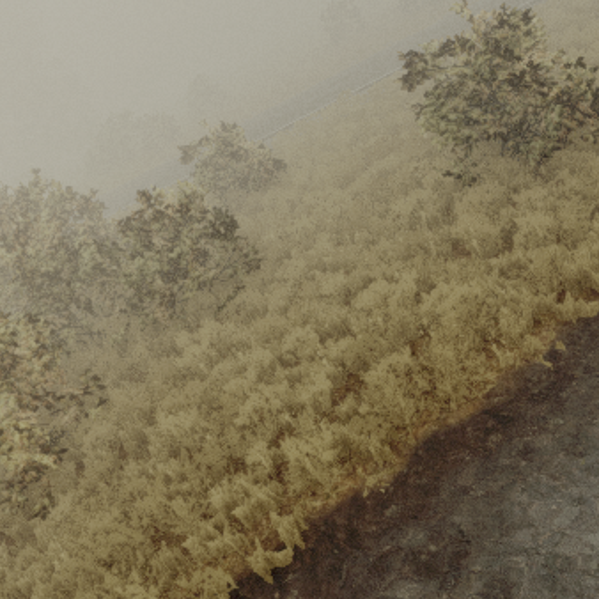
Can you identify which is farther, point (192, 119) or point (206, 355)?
point (192, 119)

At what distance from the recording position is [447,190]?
35.4 ft

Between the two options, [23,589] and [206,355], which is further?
[206,355]

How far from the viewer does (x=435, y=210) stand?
10.3 metres

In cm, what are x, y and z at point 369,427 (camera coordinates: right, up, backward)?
(68, -132, -615)

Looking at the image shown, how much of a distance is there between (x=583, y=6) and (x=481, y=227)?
14230mm

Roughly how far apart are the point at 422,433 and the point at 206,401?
10.2 feet

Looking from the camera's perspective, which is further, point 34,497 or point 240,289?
point 240,289

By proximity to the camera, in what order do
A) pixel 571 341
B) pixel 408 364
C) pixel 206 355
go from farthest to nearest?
pixel 206 355, pixel 408 364, pixel 571 341

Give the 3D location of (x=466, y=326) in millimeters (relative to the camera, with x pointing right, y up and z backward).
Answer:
(1842, -294, -6833)

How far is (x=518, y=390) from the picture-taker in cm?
638

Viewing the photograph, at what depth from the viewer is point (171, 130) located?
34604 mm

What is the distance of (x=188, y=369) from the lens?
9.23m

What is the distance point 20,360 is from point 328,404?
4814mm

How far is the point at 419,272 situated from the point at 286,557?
14.8ft

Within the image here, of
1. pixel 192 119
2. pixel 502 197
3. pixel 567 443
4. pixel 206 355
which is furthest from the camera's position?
pixel 192 119

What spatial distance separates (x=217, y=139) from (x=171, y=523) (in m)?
11.0

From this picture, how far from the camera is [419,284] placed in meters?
8.57

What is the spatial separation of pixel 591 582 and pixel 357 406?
107 inches

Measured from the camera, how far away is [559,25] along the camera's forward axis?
17.5 meters

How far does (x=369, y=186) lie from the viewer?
39.5 ft

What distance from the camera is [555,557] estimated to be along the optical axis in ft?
15.9
